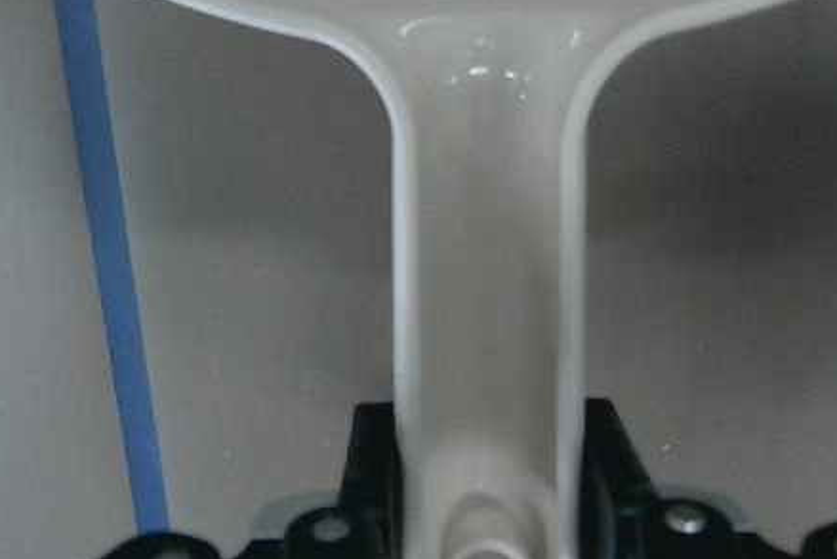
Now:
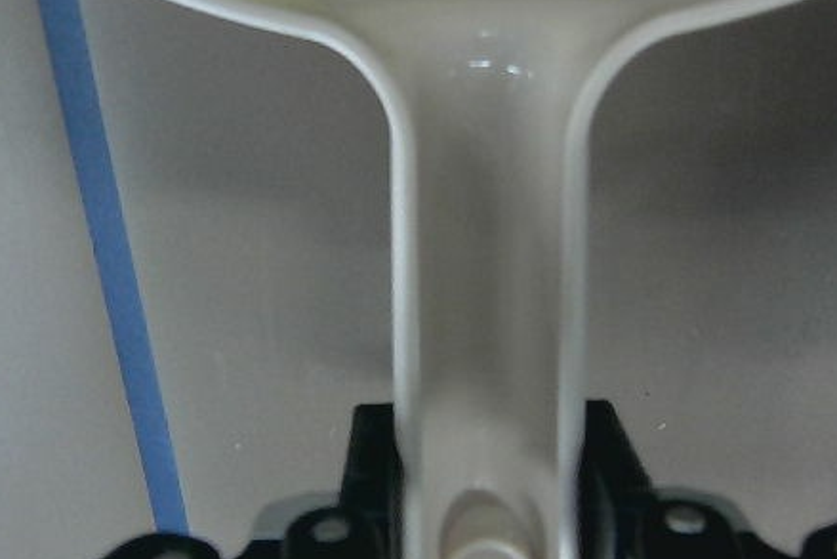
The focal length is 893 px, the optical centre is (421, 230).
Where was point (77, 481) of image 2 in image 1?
[60, 488]
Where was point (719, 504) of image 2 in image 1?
on the gripper
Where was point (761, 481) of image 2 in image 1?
[767, 508]
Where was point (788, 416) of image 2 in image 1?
[795, 440]
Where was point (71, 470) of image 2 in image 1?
[55, 476]
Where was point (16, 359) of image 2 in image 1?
[5, 356]
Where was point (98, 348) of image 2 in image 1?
[90, 347]
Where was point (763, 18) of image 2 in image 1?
[775, 25]
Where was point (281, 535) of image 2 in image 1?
on the gripper
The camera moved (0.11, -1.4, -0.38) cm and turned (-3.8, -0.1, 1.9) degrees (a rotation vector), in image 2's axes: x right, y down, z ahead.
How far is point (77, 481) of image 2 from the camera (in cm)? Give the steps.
Same point in image 1: (60, 488)
Lens distortion: small
Without the rotation = (60, 488) rotated by (3.8, 0.1, -1.9) degrees = (76, 436)
Parallax in y = 436 - 481 = -45 px
Pixels from centre = 436 - 230 = 206 px
Depth = (focal length × move down - pixels from centre × move ahead) / parallax = (893 × (-1.4) - 206 × (-0.38)) / (-45) = (-1250.2 - (-78.28)) / (-45) = -1171.92 / (-45) = 26.0 cm
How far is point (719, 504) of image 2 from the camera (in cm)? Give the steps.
Same point in image 1: it moves with the camera, so can't triangulate
Depth by eye ≈ 11.4 cm
